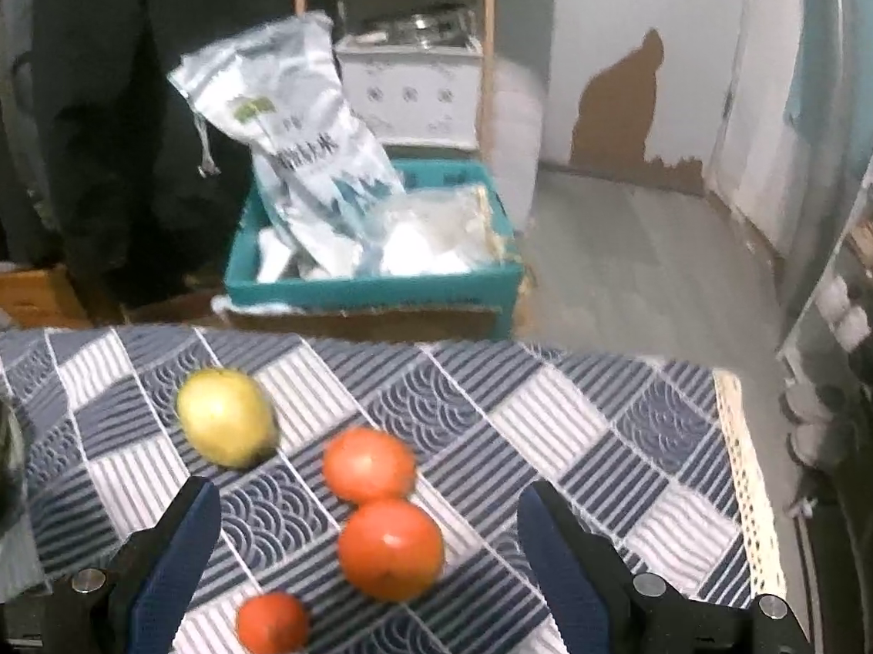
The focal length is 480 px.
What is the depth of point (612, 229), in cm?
123.4
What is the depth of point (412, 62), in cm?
59.7
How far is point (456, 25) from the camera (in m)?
0.653
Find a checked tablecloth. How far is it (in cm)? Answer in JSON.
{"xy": [541, 420], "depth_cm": 36.5}
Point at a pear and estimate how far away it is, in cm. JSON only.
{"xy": [225, 417], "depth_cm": 32.6}
